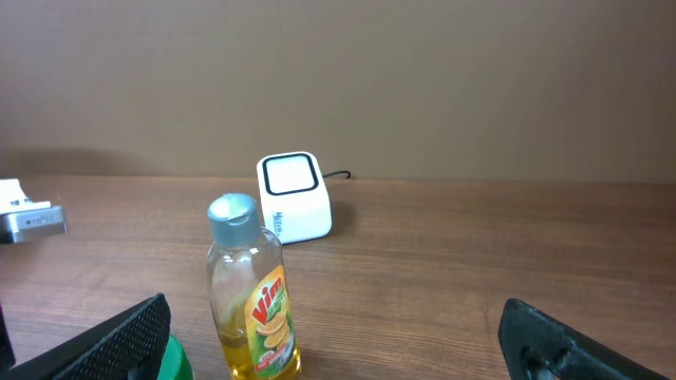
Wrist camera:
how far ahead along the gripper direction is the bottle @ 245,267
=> approximately 114 mm
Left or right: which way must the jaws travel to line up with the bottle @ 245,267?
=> left
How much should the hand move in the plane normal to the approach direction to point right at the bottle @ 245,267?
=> left 60 mm / down 72 mm
